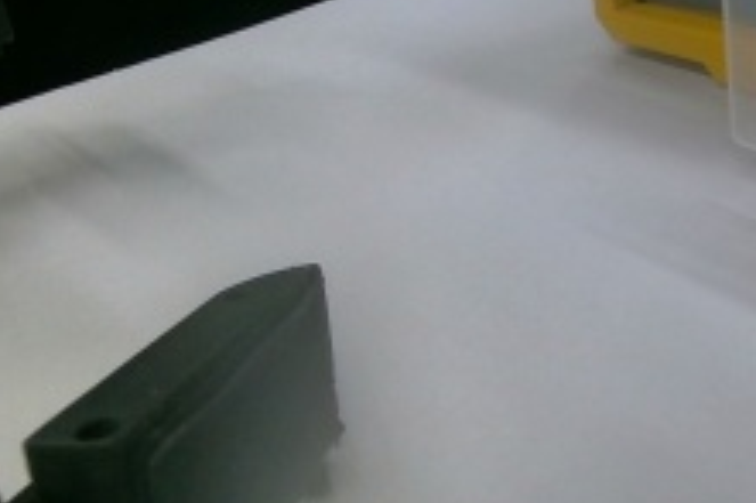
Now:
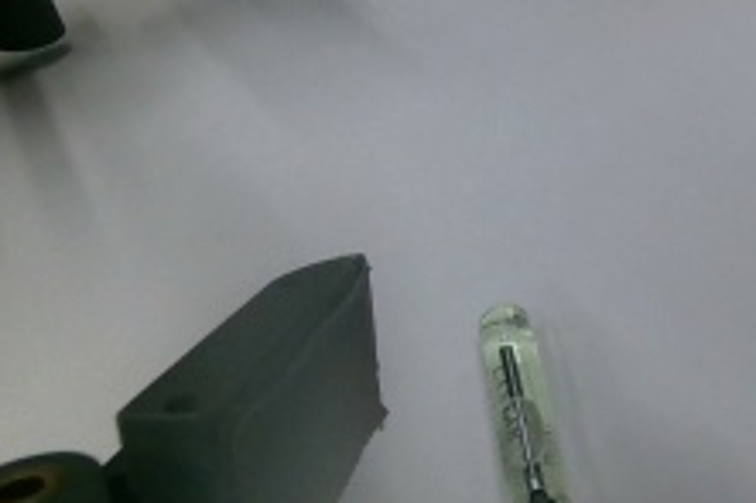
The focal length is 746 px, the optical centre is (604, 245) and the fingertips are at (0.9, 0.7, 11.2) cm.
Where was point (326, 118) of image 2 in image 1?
[163, 246]
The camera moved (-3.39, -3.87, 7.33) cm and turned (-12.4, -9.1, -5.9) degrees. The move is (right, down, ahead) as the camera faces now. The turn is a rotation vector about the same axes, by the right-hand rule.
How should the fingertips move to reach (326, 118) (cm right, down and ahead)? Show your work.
In image 1: (163, 246)
Lens distortion: small
Without the rotation = (163, 246) rotated by (12.4, 9.1, 5.9) degrees = (311, 50)
Parallax in y = 50 - 118 = -68 px
Pixels from centre = 50 - 245 = -195 px
Depth = (focal length · move down - pixels from centre · move ahead) / parallax = (746 · (-3.87) - (-195) · 7.33) / (-68) = (-2887.02 - (-1429.35)) / (-68) = -1457.67 / (-68) = 21.4 cm
Right of the camera = (x - centre x) · depth / focal length = (326 - 604) · 21.4 / 746 = -8.0 cm
Down from the camera = (y - centre y) · depth / focal length = (118 - 245) · 21.4 / 746 = -3.6 cm
From the fingertips = (right, down, depth) - fingertips = (-8.0, -3.6, 21.4) - (0.9, 0.7, 11.2) = (-8.9, -4.3, 10.2) cm
Would closing now pinch that exact spot? no
